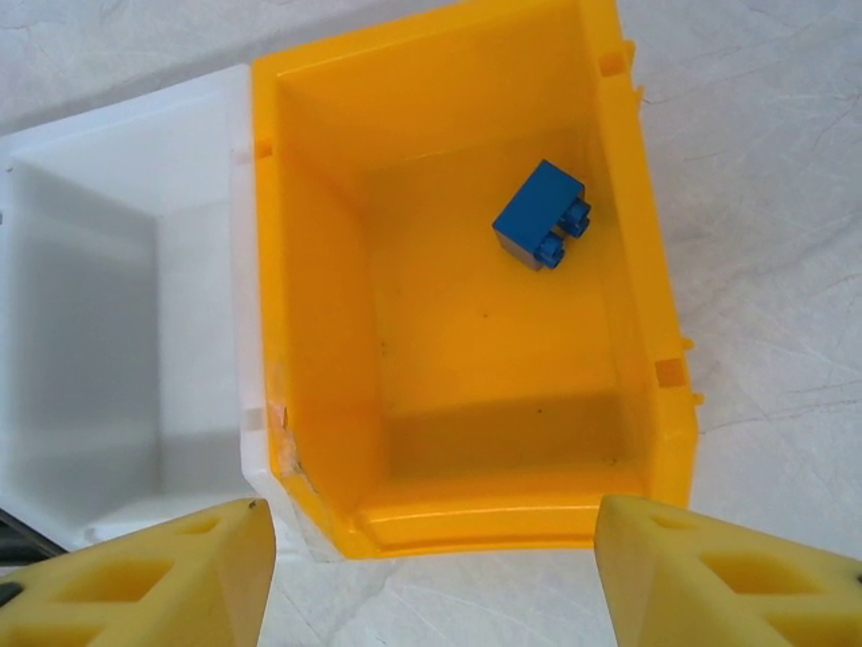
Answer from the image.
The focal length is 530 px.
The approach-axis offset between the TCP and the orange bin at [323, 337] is 10 centimetres.
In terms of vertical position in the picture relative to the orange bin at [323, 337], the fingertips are further down.
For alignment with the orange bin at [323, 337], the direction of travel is left.
